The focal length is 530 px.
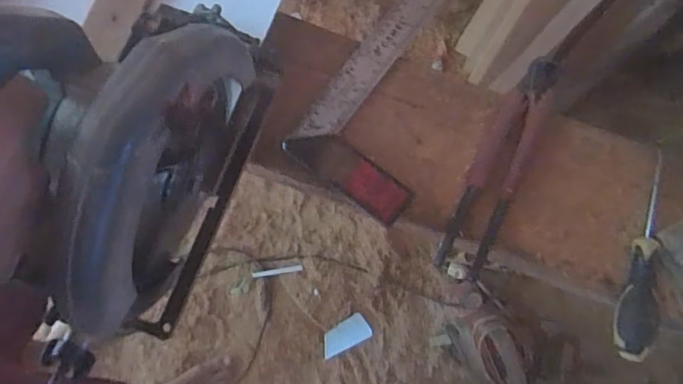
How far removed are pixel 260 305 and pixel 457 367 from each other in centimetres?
45.5

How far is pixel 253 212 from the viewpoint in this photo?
121.3 centimetres

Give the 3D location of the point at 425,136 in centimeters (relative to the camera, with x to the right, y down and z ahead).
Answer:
(8.0, -5.3, 49.8)

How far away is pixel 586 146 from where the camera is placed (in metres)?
0.500

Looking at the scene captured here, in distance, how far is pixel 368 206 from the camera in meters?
0.473

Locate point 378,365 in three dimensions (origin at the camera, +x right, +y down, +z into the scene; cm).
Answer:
(8.2, 38.0, 114.8)

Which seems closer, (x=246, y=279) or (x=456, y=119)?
(x=456, y=119)

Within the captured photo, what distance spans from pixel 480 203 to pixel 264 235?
31.45 inches

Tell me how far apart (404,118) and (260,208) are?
76.5 centimetres

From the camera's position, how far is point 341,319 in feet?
3.844

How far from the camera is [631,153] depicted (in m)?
0.499

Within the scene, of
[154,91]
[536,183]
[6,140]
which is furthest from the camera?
[536,183]

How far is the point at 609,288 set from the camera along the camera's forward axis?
1.566ft

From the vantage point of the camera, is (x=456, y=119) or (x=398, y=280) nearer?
(x=456, y=119)

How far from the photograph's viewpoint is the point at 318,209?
1.214 m

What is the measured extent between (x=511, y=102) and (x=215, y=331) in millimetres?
889

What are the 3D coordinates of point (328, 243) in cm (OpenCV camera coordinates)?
(-3.0, 11.9, 120.2)

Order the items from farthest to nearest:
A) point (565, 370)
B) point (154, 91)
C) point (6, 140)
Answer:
point (565, 370) > point (154, 91) > point (6, 140)

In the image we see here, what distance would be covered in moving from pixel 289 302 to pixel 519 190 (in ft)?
2.597

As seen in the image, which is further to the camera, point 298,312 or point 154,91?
point 298,312

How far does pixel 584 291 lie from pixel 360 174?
25.0 centimetres

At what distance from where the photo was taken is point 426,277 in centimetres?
117.8

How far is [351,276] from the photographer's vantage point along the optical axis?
1182 mm
